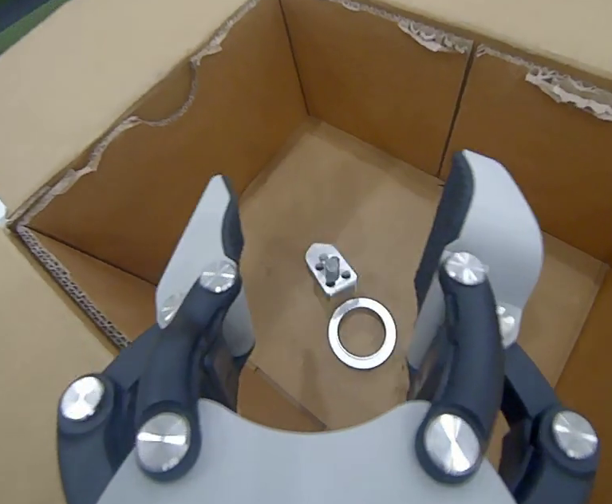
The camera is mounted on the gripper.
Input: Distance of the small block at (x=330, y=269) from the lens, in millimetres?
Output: approx. 313 mm
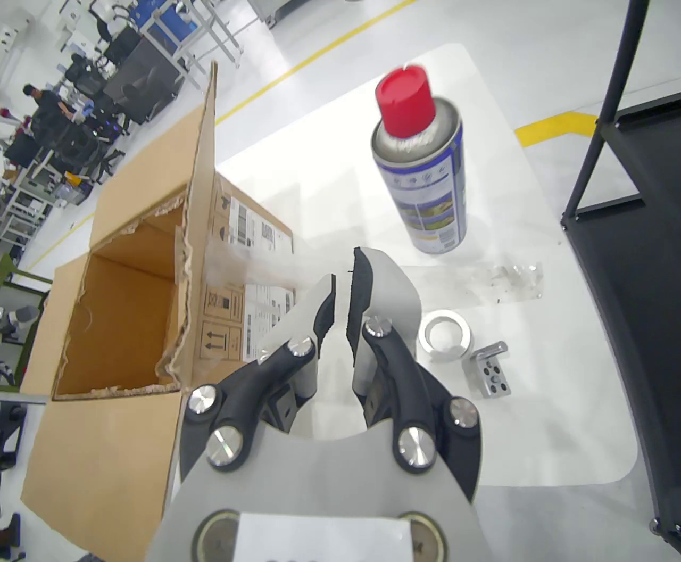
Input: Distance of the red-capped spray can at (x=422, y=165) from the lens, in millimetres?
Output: approx. 166 mm
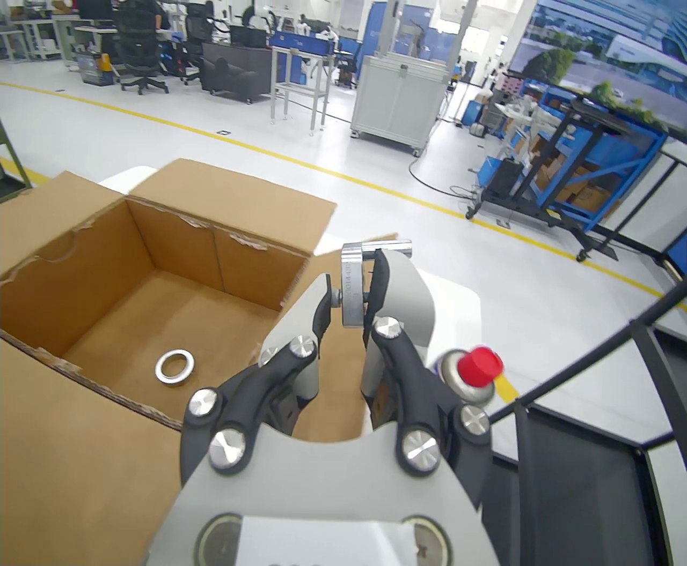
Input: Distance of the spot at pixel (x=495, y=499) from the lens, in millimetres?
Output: approx. 717 mm
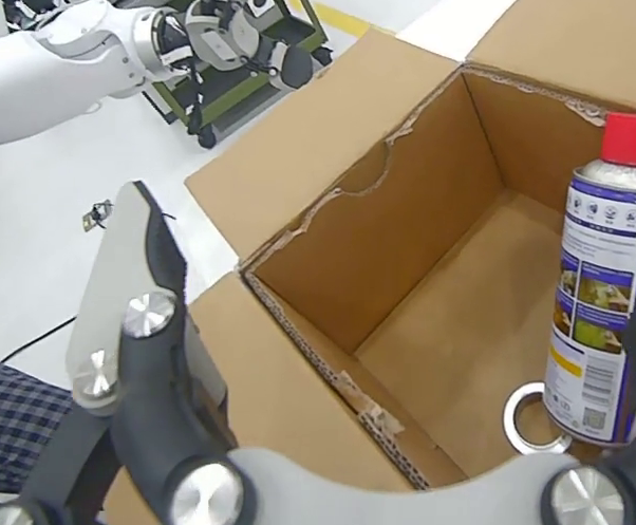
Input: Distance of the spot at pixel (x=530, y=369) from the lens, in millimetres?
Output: approx. 378 mm
